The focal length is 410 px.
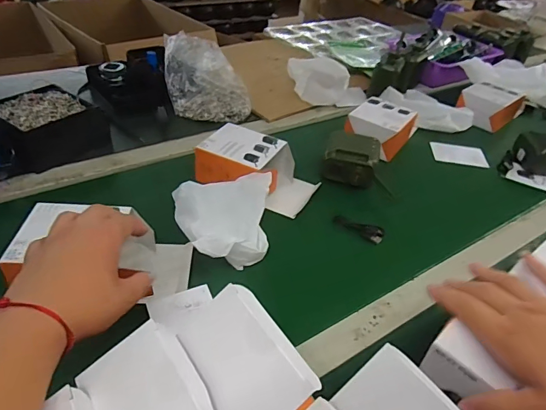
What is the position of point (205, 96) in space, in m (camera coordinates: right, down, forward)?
(-0.136, -0.218, 0.824)

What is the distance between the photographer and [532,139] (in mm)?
785

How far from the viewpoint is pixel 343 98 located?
903 mm

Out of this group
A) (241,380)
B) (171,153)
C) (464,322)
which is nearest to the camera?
(241,380)

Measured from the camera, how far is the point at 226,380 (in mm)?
266

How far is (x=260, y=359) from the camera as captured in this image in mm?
264

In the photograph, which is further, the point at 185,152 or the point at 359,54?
the point at 359,54

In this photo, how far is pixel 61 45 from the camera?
141.4 centimetres

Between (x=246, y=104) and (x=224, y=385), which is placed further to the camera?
(x=246, y=104)

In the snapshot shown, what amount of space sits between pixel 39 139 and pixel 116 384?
51.2 cm

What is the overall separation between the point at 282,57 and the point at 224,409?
3.384 feet

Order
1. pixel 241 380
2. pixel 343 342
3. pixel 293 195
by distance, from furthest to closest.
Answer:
pixel 293 195 > pixel 343 342 > pixel 241 380

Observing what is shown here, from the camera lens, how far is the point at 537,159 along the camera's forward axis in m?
0.78

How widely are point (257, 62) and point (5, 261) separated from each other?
2.864ft

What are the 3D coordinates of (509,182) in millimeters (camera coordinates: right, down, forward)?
(438, -41, 761)

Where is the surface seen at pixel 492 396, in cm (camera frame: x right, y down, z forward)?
(14.9, 13.0, 27.9)

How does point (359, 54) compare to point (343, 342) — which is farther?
point (359, 54)

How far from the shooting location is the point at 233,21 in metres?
2.56

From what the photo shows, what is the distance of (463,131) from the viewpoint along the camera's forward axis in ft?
2.82

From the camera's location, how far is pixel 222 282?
531 mm

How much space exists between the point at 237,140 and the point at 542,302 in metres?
0.45

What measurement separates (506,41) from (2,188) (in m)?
1.27

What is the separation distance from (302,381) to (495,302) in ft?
0.59
